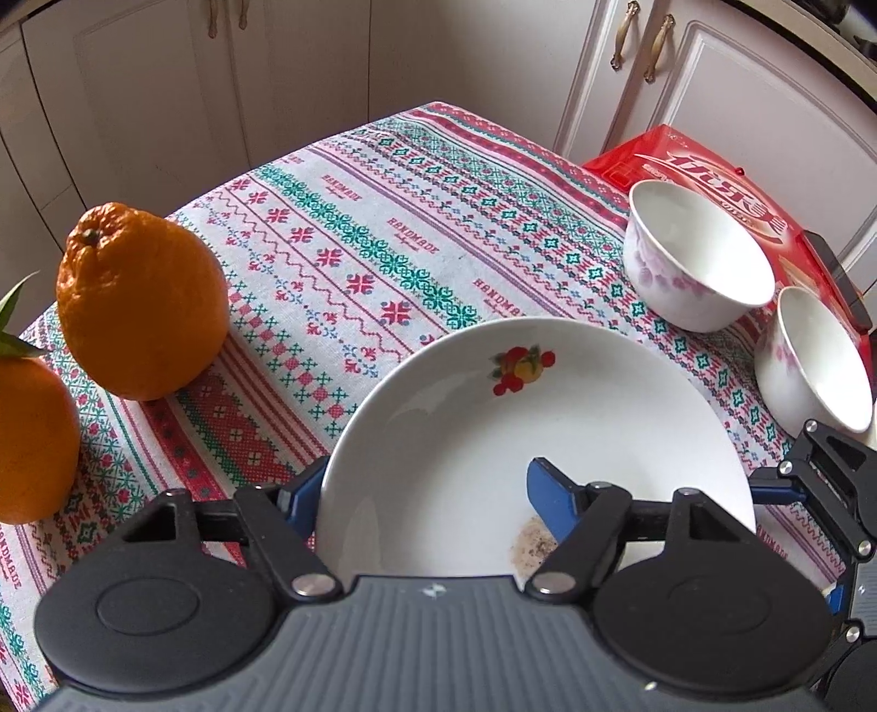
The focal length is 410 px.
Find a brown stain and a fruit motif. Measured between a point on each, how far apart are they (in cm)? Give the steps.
Brown stain: pixel (534, 542), depth: about 14.4 cm
Fruit motif: pixel (519, 367), depth: about 16.7 cm
Difference across the image: about 6.7 cm
Depth difference = 16.7 - 14.4 = 2.3 cm
Distance = sqrt(difference across the image^2 + depth difference^2) = sqrt(6.7^2 + 2.3^2) = 7.1 cm
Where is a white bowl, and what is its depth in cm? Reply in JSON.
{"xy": [705, 258], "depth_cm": 23.7}
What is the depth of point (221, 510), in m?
0.088
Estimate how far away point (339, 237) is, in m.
0.233
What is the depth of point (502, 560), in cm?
14.0
